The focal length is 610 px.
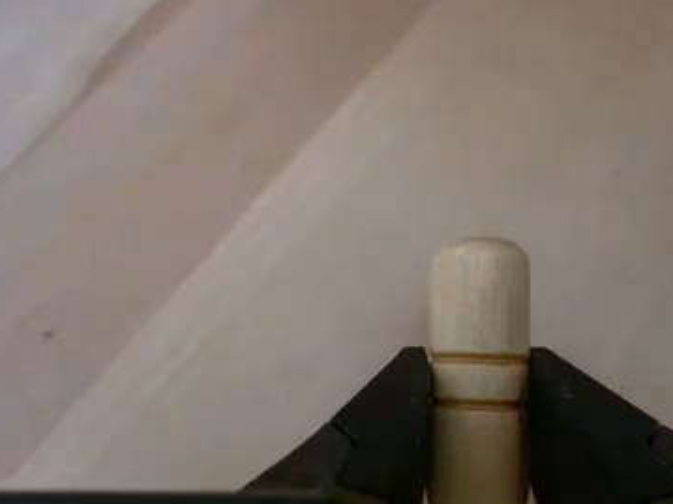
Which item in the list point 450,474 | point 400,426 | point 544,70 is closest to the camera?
point 400,426

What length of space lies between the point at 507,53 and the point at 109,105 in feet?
0.303

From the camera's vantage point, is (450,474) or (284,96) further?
(284,96)

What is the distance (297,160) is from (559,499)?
0.089m

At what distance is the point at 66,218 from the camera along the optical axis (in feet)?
0.462

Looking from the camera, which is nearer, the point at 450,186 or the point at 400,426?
the point at 400,426

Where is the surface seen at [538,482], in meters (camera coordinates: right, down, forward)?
(0.030, 0.034, 0.086)

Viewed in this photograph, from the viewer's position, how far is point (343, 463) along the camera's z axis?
6.3cm

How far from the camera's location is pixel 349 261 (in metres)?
0.130

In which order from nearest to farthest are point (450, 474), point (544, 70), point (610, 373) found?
point (450, 474) → point (610, 373) → point (544, 70)

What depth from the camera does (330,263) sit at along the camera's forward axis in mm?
130

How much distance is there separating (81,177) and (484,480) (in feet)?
0.354

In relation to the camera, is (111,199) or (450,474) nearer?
(450,474)

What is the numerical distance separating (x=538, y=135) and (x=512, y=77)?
0.051ft

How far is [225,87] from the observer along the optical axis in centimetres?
14.5

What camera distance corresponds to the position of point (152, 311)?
5.21 inches

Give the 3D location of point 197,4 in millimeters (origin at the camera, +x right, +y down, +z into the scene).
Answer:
(-33, -59, 152)

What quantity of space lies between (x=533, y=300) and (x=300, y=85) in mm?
72

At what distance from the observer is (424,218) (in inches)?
5.12

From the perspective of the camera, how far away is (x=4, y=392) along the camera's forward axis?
0.432 ft

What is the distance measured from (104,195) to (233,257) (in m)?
0.033

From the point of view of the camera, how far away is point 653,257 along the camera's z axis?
121mm

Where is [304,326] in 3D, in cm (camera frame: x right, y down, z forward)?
(-0.6, 1.6, 12.7)
